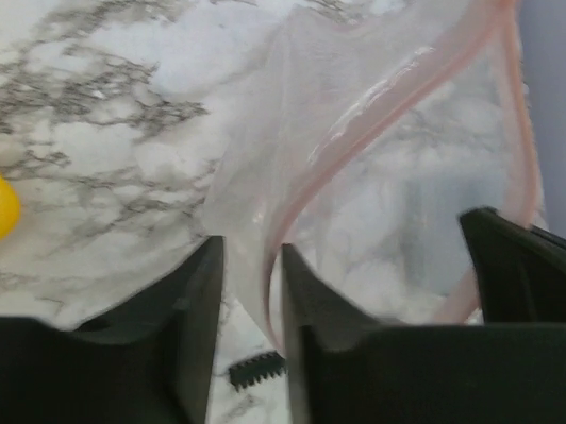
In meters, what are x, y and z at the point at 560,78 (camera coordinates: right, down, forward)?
(0.428, -0.208, 0.649)

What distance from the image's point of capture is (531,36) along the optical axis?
2.182ft

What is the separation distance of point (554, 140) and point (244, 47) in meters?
0.553

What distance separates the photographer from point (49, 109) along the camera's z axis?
293mm

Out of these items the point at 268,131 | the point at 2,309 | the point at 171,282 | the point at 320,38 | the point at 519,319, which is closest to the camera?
the point at 171,282

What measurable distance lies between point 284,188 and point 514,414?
37.6cm

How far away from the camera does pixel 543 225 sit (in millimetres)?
691

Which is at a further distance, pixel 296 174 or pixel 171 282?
pixel 296 174

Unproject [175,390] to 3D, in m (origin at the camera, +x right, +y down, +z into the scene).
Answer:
(-0.020, 0.033, 0.076)

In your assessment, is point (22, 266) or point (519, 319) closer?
point (519, 319)

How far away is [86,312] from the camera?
30.6 centimetres

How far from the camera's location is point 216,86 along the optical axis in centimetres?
36.7

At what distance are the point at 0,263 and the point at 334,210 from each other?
299mm

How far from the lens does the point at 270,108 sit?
39.8 centimetres

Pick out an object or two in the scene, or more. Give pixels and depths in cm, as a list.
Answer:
- zip-top bag [392, 164]: 49.0 cm

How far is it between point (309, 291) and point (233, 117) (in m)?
0.303

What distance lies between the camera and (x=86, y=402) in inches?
1.86

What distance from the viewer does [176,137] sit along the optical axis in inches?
13.60
